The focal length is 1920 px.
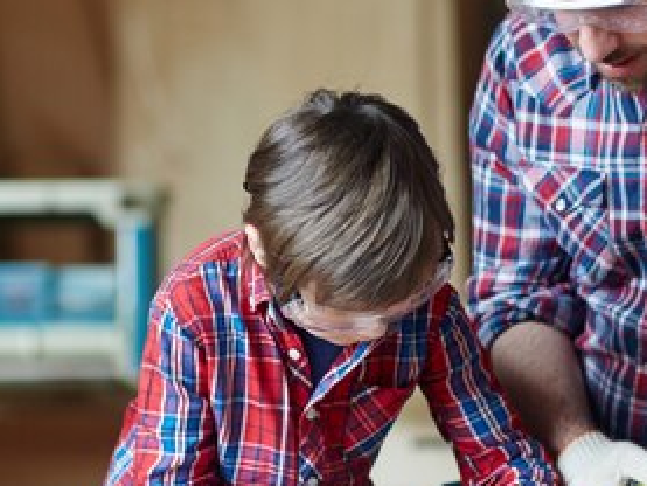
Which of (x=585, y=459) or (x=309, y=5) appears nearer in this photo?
(x=585, y=459)

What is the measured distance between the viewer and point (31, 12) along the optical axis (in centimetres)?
561

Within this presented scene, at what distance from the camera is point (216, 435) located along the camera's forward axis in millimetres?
2248

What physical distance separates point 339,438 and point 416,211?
1.29ft

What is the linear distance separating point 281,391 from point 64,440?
2722 millimetres

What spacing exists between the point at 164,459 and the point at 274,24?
3344mm

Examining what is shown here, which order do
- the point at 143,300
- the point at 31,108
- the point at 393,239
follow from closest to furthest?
1. the point at 393,239
2. the point at 143,300
3. the point at 31,108

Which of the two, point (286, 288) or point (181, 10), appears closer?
point (286, 288)

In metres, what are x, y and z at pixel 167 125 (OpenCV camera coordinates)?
(-0.44, -0.33, 5.36)

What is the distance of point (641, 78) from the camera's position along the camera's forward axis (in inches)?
87.6

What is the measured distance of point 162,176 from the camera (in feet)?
17.5

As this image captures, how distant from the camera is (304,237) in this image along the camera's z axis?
6.72 feet

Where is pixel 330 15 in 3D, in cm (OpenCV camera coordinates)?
(2, -65, 544)

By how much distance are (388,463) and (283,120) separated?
208 cm

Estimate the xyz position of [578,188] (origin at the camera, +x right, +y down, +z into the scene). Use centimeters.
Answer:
(31, -7, 235)

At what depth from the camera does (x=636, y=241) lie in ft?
7.70

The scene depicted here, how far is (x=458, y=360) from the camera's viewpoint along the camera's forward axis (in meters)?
2.31

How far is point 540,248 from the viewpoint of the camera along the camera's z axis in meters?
2.45

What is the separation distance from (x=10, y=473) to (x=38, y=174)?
1317 millimetres

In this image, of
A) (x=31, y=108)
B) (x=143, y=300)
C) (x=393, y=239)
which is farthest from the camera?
(x=31, y=108)

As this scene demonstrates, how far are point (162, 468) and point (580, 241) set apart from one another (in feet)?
1.95

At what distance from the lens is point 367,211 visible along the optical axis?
6.68 ft

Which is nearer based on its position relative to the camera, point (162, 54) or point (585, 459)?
point (585, 459)
